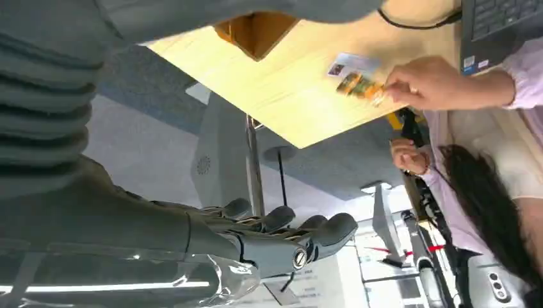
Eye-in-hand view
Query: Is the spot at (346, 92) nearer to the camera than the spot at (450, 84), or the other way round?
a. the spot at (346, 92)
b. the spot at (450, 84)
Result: b
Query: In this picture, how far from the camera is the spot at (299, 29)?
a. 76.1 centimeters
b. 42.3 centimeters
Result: b
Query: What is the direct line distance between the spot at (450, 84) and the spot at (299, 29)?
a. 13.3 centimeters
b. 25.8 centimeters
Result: b
